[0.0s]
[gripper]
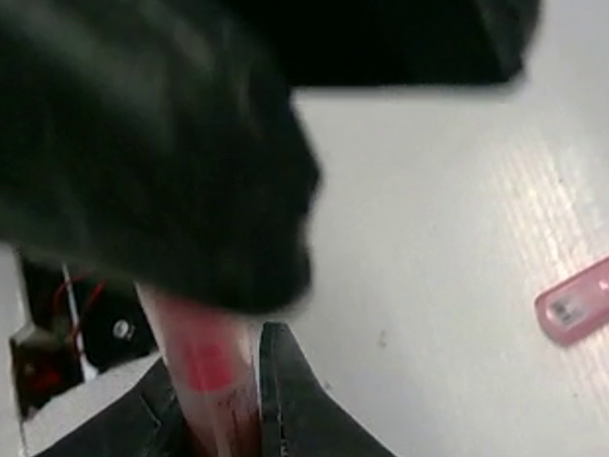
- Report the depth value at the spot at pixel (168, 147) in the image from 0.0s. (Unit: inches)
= 1.6
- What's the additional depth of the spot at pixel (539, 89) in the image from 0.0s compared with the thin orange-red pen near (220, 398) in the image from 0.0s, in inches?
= 13.1
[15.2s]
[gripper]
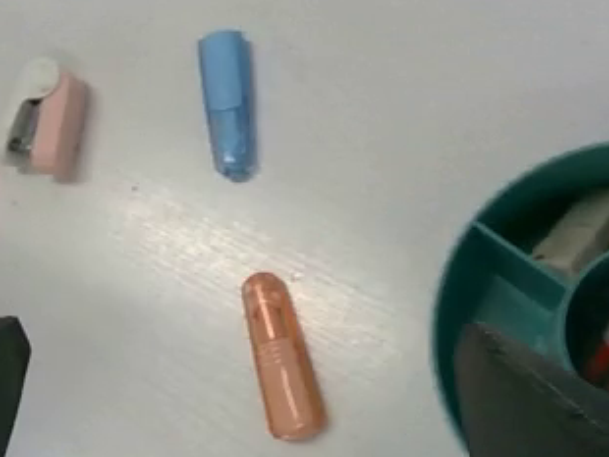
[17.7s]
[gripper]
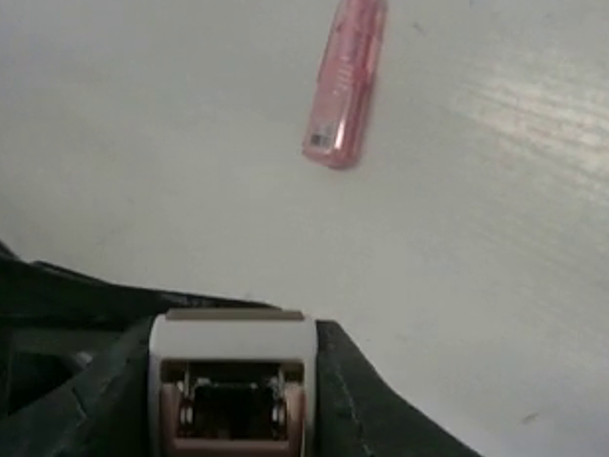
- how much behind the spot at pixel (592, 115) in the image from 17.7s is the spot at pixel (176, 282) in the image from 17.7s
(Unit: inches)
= 5.8
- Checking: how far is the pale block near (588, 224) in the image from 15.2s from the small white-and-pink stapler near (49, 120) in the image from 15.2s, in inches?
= 11.4
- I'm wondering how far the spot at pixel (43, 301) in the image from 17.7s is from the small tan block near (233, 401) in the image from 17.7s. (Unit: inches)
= 1.7
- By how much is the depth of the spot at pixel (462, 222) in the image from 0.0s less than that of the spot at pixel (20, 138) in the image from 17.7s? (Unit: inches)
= 6.0
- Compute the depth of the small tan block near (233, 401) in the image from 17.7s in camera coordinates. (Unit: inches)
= 4.9
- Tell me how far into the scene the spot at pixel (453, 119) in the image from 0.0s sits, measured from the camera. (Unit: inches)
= 17.5
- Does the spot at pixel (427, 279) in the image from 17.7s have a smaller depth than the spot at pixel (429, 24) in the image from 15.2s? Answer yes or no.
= Yes.
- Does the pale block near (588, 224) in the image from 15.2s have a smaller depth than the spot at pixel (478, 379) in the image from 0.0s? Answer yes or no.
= Yes.
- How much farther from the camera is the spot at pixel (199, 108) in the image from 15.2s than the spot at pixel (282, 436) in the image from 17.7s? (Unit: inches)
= 12.3
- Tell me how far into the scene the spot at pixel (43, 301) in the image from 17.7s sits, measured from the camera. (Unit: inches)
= 5.6
